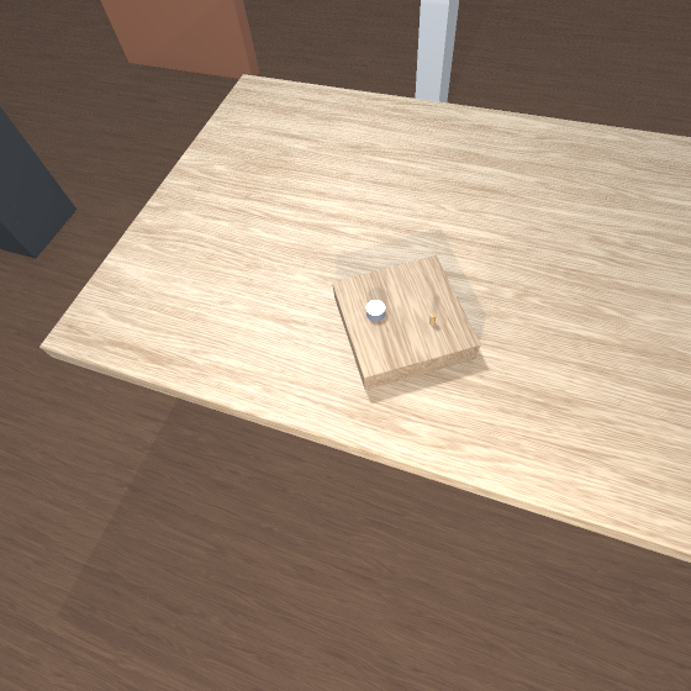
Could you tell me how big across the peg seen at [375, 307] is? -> around 0.8 inches
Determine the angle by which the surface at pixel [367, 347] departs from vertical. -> around 90°
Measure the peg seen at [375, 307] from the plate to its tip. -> around 0.5 inches
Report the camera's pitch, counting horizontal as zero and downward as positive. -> around 60°
